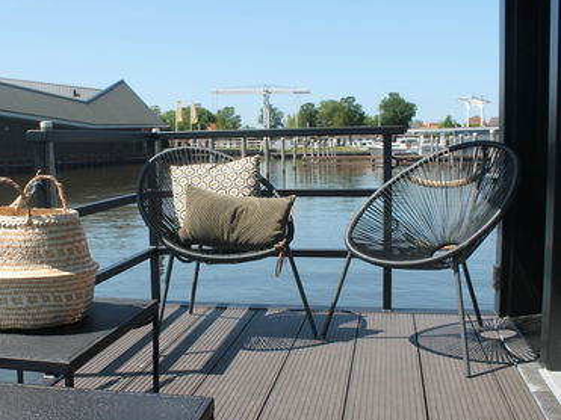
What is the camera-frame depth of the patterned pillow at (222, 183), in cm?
314.5
